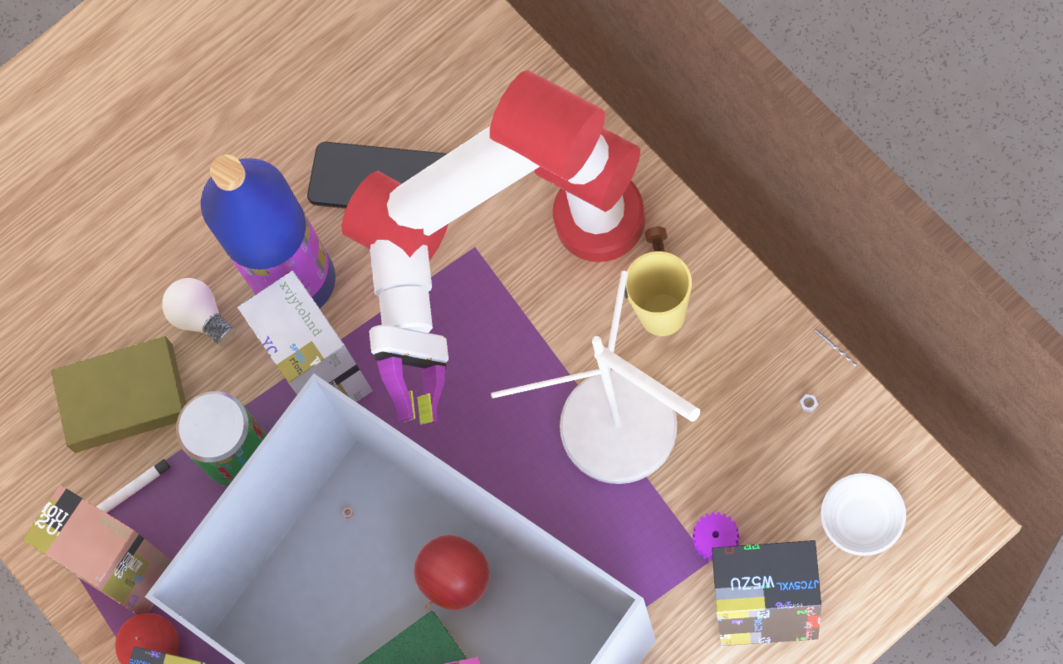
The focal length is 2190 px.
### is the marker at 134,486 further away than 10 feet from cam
No

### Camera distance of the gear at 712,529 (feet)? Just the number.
7.2

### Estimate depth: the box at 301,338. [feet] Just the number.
7.0

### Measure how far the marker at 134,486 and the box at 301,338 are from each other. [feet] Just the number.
0.9

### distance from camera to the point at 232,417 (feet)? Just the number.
7.2

